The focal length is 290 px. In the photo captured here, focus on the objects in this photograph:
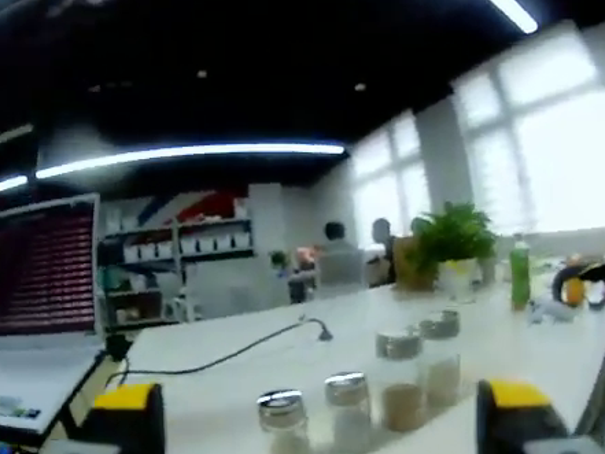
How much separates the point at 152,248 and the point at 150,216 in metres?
0.673

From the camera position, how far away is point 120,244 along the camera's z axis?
3.398 meters

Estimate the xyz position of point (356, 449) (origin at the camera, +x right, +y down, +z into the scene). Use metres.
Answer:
(0.054, 0.237, 0.235)

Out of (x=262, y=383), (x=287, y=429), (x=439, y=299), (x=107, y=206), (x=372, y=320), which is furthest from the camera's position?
(x=107, y=206)

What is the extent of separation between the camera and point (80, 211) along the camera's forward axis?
0.381 metres

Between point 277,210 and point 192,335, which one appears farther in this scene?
point 277,210

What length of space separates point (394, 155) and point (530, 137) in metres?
2.012

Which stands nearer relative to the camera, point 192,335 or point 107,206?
point 192,335

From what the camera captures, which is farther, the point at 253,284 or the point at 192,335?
the point at 253,284

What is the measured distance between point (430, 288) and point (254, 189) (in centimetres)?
491.7

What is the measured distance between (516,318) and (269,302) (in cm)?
132.1

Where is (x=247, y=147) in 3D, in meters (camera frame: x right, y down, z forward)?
(-0.768, -1.116, 3.847)

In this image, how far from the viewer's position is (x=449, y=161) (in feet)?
9.295

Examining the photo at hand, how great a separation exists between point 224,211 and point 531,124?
200.92 inches

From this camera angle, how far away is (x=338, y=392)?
245 millimetres

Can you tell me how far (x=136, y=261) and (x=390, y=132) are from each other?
15.531 ft

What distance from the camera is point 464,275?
35.92 inches

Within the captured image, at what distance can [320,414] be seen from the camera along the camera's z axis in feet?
1.082

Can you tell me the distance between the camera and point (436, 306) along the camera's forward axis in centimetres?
85.7

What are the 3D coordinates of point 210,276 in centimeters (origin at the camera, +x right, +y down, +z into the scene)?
(-54.6, 28.1, 161.3)

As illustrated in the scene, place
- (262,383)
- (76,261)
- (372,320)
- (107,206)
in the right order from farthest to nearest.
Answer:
(107,206), (372,320), (262,383), (76,261)

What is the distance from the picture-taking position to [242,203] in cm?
555.9

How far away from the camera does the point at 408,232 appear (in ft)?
11.751
